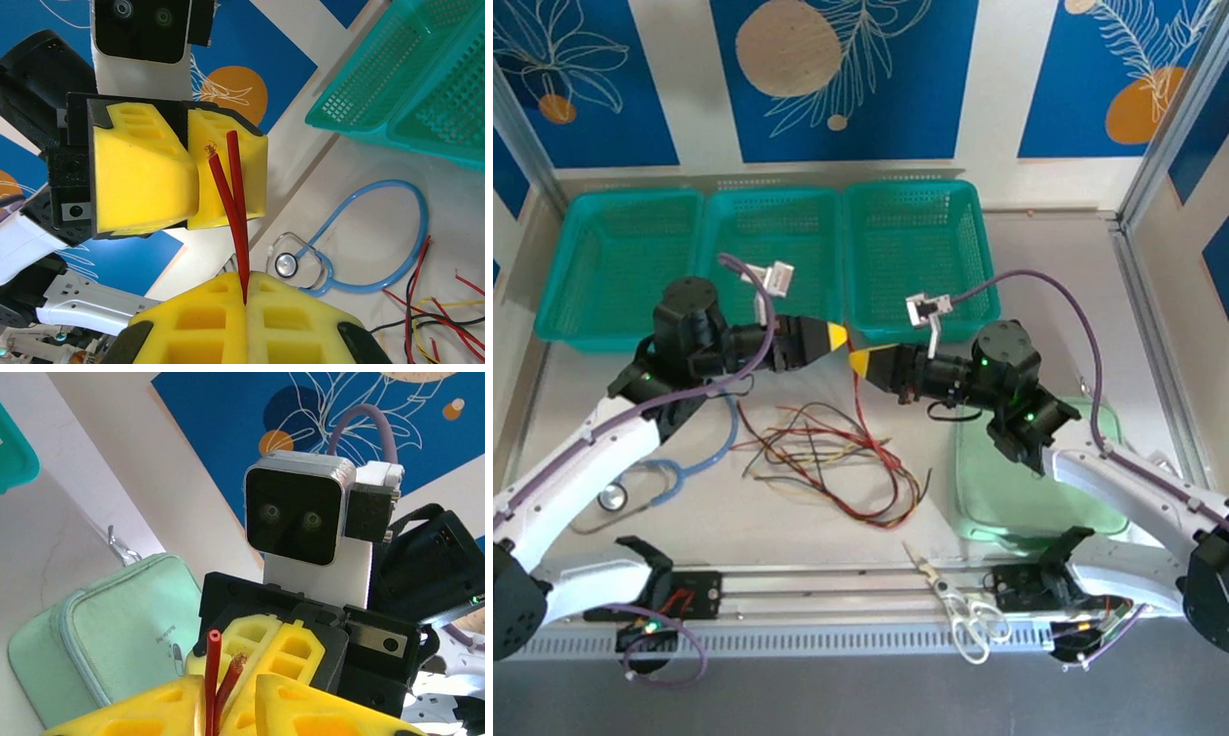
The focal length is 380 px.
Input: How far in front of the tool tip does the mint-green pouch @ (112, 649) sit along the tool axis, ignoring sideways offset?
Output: Approximately 22.1 centimetres.
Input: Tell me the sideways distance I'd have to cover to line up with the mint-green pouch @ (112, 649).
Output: Left 11.1 centimetres.
